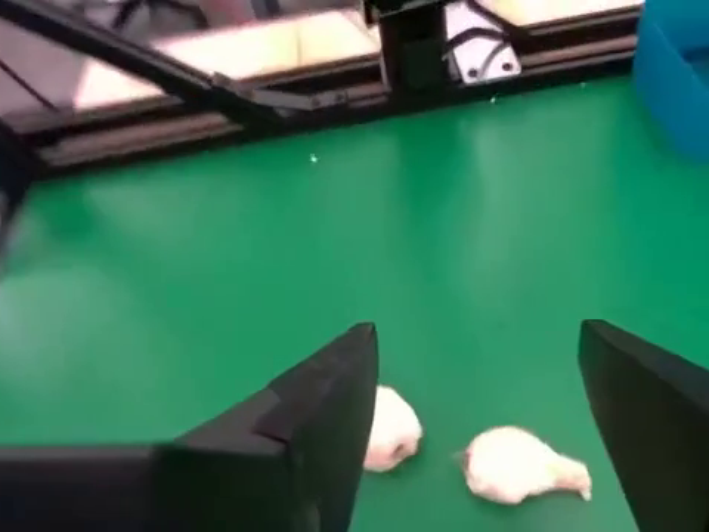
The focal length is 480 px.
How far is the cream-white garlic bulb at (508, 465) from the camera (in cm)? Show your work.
Physical span ≈ 6.6 cm
Opposite edges: (463, 465), (584, 465)
Span in the image = 584 - 463 = 121 px
Distance = focal length * physical span / span in the image = 480 * 6.6 / 121 = 26.2 cm
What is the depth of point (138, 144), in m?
0.426
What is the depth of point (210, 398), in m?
0.311
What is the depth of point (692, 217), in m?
0.348
